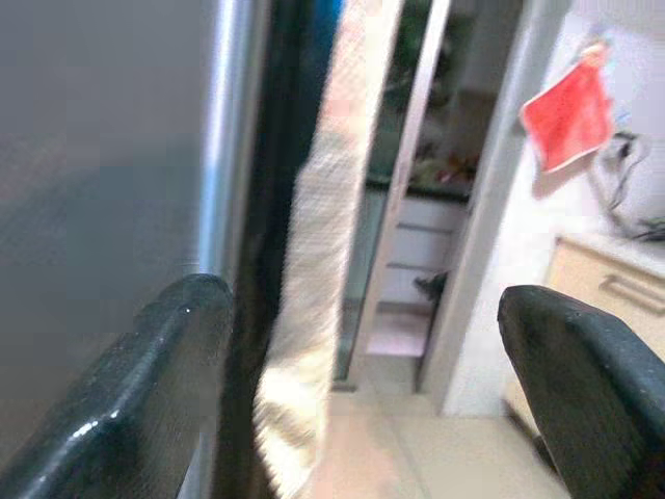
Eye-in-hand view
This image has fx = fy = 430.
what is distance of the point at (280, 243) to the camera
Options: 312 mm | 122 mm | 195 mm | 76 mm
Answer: 122 mm
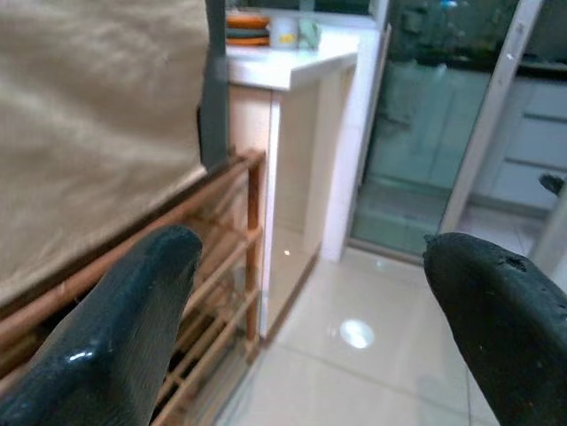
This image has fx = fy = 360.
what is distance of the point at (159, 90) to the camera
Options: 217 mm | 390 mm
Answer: 390 mm
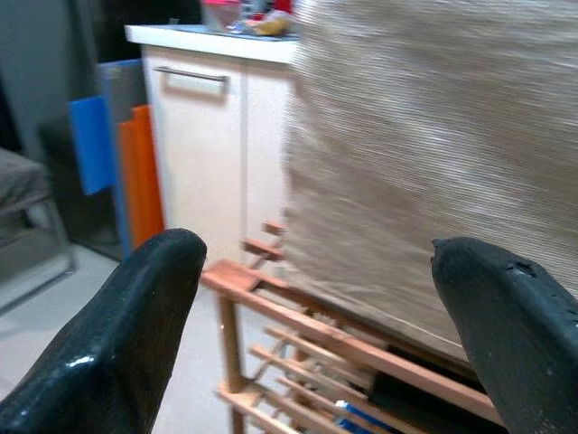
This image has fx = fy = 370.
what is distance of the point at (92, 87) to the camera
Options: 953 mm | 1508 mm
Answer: 953 mm
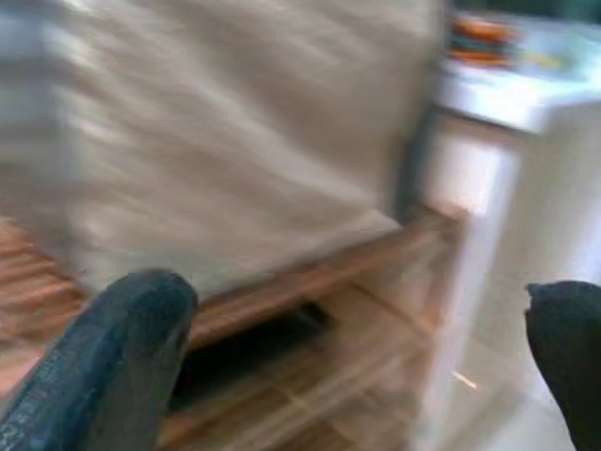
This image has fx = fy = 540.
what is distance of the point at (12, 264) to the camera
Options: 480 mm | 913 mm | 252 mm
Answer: 480 mm
